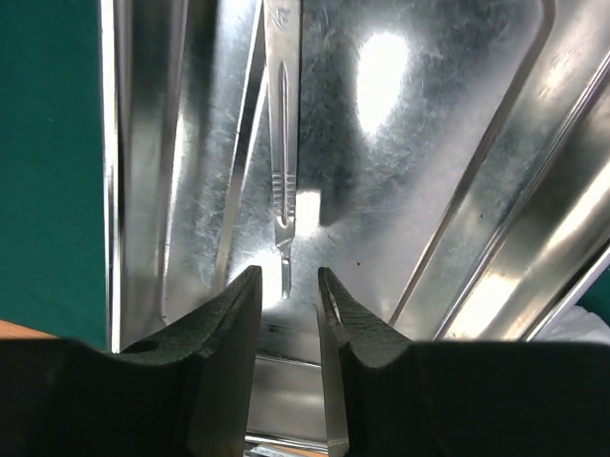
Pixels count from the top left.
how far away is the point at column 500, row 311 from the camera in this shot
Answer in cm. 15.9 centimetres
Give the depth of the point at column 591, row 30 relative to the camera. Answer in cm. 12.5 centimetres
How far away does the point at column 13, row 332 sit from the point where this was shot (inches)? 8.3 inches
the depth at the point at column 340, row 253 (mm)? 177 millimetres
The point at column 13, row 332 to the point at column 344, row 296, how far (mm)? 202 millimetres
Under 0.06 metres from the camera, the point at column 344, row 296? no
